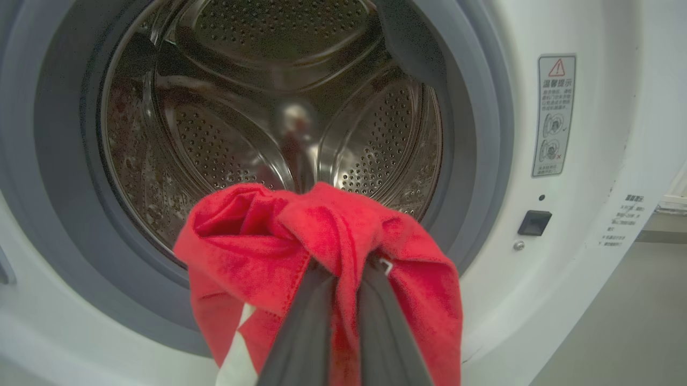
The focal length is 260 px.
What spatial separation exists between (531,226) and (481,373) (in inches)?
6.36

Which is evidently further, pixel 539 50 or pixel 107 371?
pixel 107 371

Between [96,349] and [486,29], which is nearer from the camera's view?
[486,29]

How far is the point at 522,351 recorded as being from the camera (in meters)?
0.247

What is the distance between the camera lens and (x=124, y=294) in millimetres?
211

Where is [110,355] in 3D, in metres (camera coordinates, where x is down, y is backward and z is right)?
(0.141, -0.242, -0.221)

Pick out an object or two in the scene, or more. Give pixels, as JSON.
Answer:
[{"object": "drum", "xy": [235, 129]}]

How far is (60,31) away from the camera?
13.4 cm

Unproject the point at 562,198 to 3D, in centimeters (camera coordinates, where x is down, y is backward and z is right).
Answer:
(-0.7, -19.6, 16.5)

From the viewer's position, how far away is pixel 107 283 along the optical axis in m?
0.205

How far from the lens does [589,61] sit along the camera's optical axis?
152mm

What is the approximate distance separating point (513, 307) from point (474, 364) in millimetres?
77

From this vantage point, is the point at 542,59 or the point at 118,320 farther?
the point at 118,320

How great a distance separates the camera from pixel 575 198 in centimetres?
19.2

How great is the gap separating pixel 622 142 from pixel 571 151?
0.027 metres

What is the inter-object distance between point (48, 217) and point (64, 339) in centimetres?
14.1

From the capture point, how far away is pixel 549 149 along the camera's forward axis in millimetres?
182

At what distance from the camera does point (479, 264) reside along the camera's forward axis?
0.227 m
